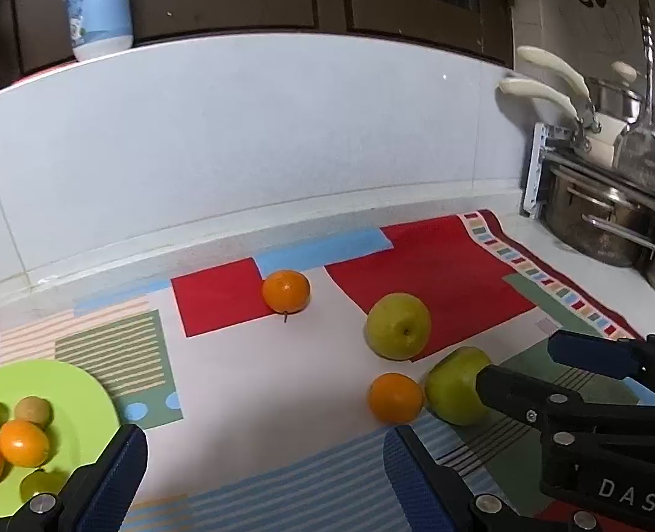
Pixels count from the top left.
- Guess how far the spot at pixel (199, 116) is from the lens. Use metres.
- Close to 0.321 metres.
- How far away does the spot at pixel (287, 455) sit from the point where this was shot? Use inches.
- 7.9 inches, roughly.
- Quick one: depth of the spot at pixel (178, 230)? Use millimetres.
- Depth: 358 millimetres.
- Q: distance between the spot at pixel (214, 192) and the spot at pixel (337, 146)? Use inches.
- Around 5.8 inches.
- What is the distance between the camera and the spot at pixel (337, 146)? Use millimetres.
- 408 millimetres or so.
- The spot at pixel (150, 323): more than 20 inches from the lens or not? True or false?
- False.
